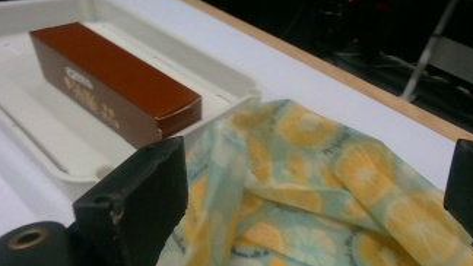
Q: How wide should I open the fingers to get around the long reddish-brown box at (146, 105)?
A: In reality, the long reddish-brown box at (146, 105) is 6.6 cm wide.
